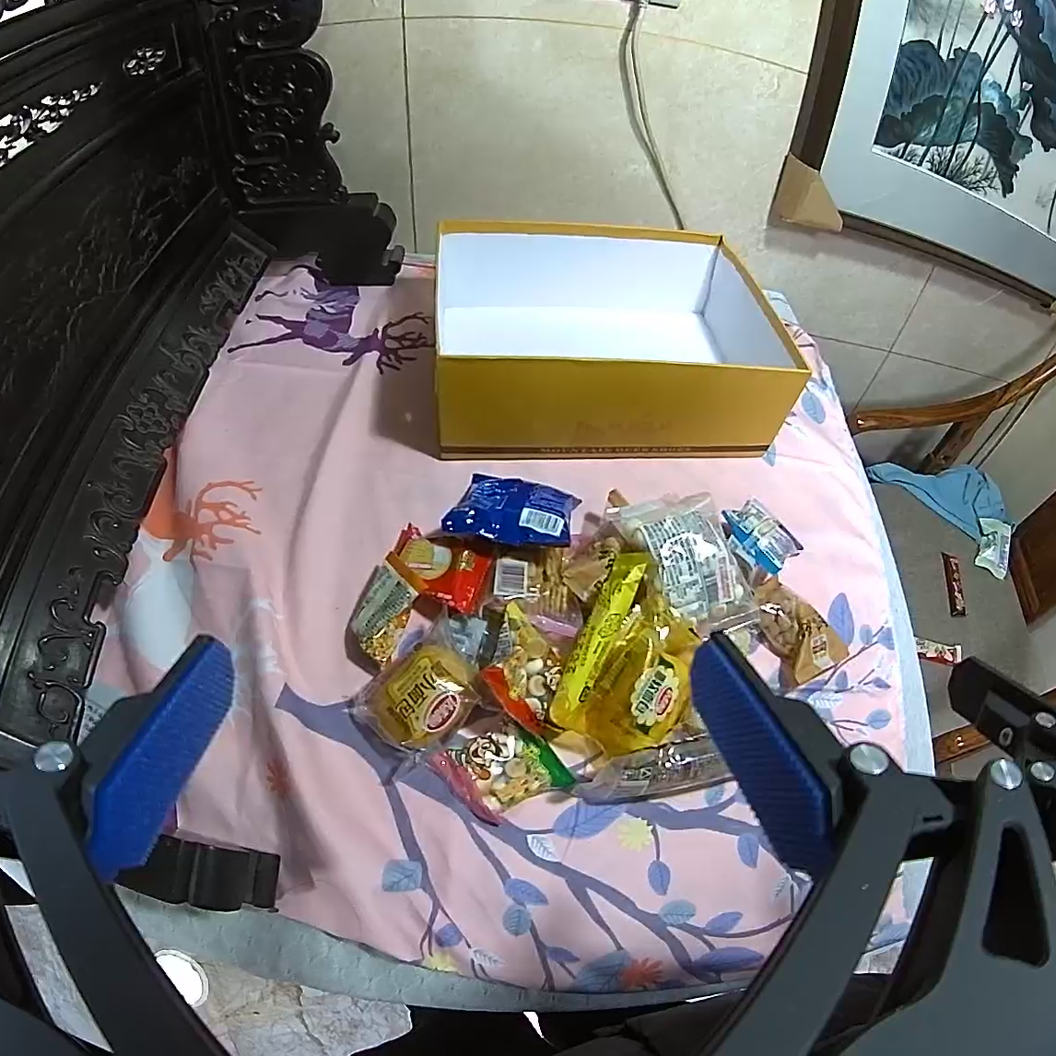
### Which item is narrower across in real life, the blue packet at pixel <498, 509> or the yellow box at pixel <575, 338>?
the blue packet

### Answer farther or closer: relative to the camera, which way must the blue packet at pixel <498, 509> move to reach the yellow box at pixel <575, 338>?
farther

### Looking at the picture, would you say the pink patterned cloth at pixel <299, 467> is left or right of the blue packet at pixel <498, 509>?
left

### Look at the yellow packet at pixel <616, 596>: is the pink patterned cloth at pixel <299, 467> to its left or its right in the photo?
left

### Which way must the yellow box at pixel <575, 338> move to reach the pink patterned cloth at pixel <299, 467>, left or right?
left

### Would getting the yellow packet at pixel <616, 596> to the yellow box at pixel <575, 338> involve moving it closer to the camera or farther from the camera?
farther

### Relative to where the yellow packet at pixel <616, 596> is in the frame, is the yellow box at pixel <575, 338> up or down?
up

